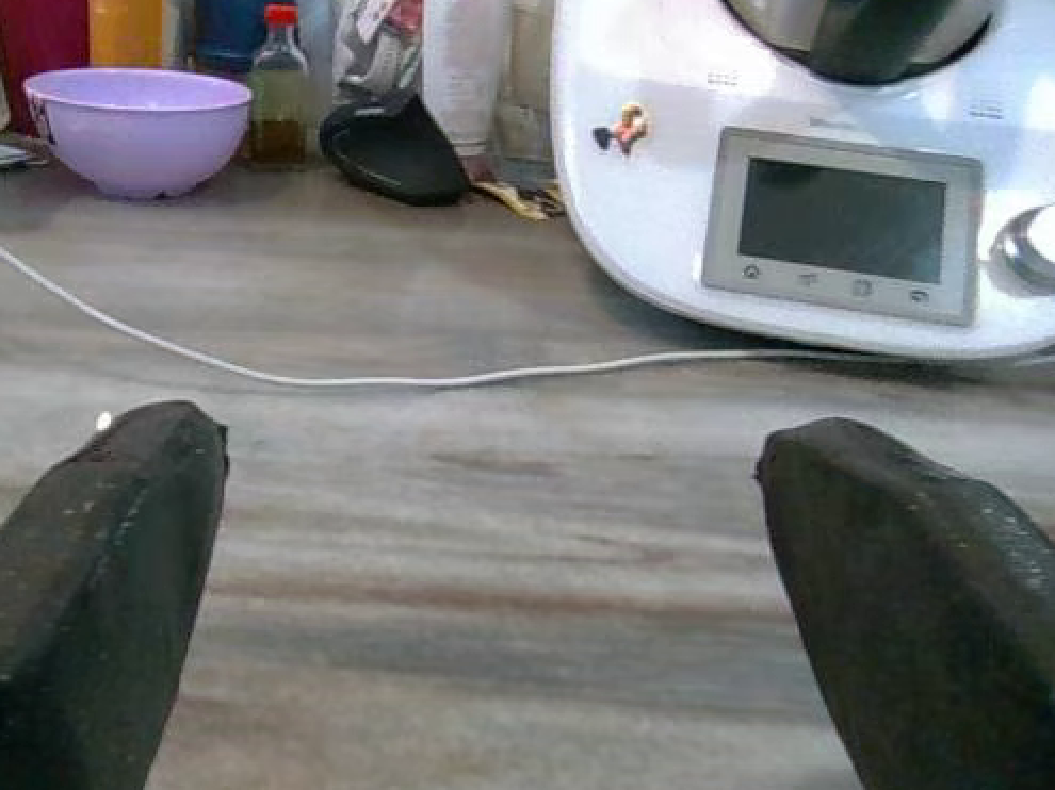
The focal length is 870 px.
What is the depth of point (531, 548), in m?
0.268
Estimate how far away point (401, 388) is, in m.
0.351
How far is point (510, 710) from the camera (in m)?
0.211
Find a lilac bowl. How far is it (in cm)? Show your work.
Location: (141, 133)
Endpoints: (41, 134), (241, 134)
Apparent size = 241 − 41 = 200 px
Physical size ≈ 11.8 cm
Depth = focal length × physical size / apparent size = 870 × 11.8 / 200 = 51.3 cm
